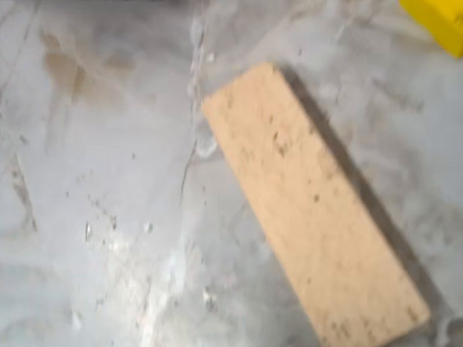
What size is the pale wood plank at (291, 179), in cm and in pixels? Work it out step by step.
Real span ~ 8.8 cm
Endpoints: (234, 79), (385, 344)
Span in pixels = sqrt((385 - 234)**2 + (344 - 79)**2) = 305 px
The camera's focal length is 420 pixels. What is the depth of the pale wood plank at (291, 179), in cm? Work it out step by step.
Depth = focal length * real span / span in pixels = 420 * 8.8 / 305 = 12.1 cm
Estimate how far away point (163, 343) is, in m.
0.145
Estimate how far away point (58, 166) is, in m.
0.179
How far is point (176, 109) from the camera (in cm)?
16.8
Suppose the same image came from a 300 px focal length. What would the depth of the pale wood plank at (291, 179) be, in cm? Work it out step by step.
Depth = focal length * real span / span in pixels = 300 * 8.8 / 305 = 8.7 cm
